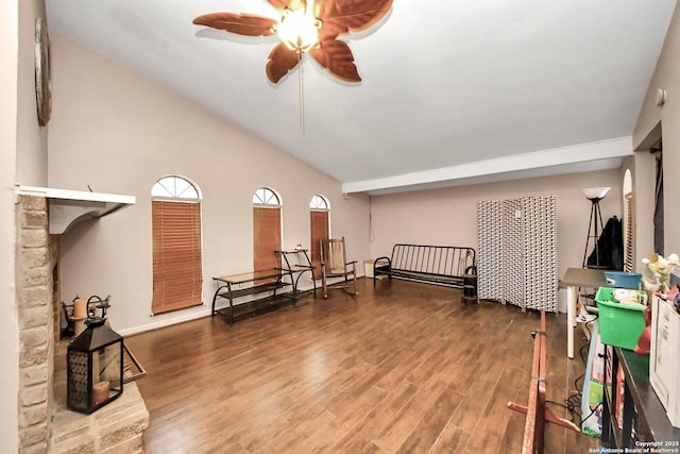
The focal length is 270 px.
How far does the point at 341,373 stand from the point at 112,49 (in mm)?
4310

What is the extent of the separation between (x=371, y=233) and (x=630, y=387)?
631 cm

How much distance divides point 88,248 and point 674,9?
5.49m

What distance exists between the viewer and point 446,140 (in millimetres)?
3770

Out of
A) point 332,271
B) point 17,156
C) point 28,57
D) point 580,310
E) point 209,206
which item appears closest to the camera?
point 17,156

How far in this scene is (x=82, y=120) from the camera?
3.03m

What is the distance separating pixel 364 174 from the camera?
5547 mm

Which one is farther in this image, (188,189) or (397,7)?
(188,189)

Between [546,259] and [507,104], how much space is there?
2498mm

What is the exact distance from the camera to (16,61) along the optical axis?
1.14 meters

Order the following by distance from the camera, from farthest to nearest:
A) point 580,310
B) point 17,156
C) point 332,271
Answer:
point 332,271 > point 580,310 > point 17,156

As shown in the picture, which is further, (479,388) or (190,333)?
(190,333)

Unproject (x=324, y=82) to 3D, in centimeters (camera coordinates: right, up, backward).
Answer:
(-17, 161, -299)

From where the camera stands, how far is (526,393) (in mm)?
2145

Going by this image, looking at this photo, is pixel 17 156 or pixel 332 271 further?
pixel 332 271

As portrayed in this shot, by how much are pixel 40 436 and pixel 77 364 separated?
384 mm

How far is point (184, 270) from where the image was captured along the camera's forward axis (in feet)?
12.6

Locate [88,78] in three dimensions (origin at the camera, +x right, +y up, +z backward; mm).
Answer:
(-2876, 1703, -3072)

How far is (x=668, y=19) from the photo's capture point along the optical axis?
181 cm

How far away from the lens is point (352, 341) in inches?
125

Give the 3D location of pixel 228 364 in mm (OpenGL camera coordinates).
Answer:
(-1118, -1380, -2703)

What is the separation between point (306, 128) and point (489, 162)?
9.31 feet

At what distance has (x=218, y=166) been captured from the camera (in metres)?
4.18
